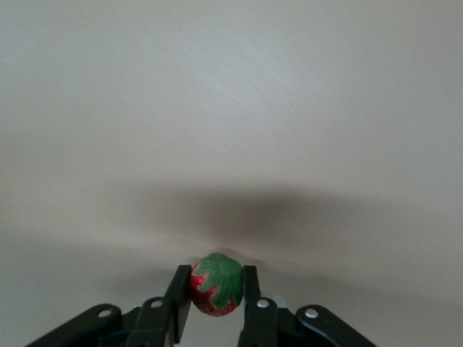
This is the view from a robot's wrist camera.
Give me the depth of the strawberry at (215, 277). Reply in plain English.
Along the camera's viewing axis, the strawberry at (215, 277) is 5.5 in out.
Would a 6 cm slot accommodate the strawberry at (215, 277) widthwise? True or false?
true
